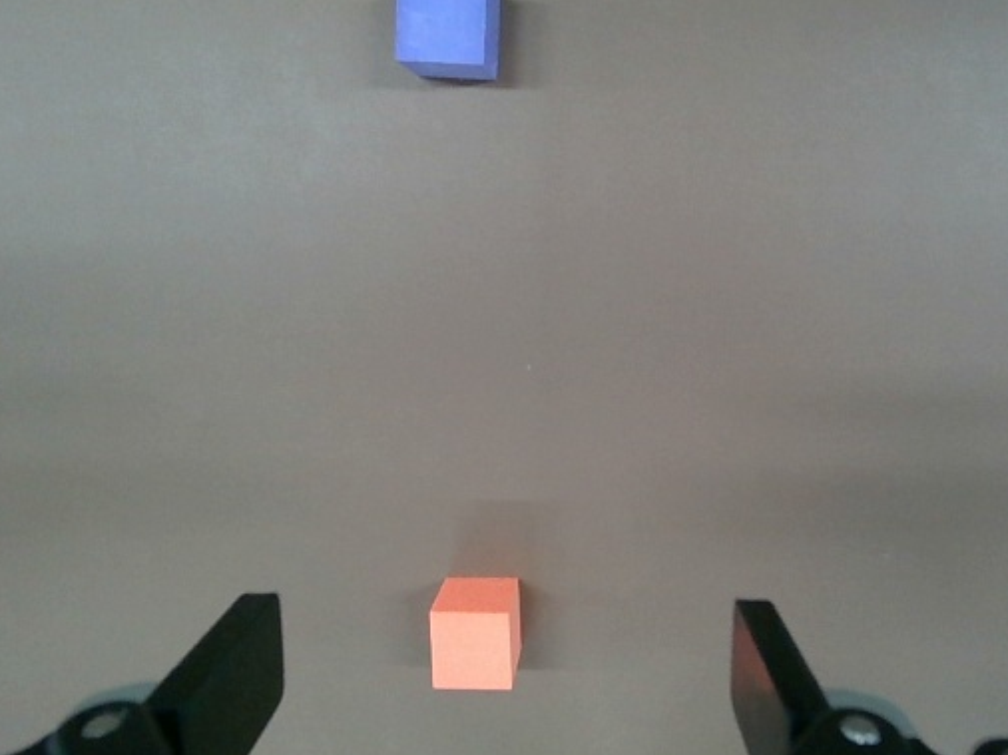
Q: Pushing a blind up over this picture from the bottom, which disappears first: the orange block @ (477, 608) or the blue block @ (447, 6)?
(A) the blue block
(B) the orange block
A: B
Q: If the photo were read like a map with north at the top, which of the blue block @ (447, 6) or the orange block @ (477, 608) would be further south?
(A) the blue block
(B) the orange block
A: B
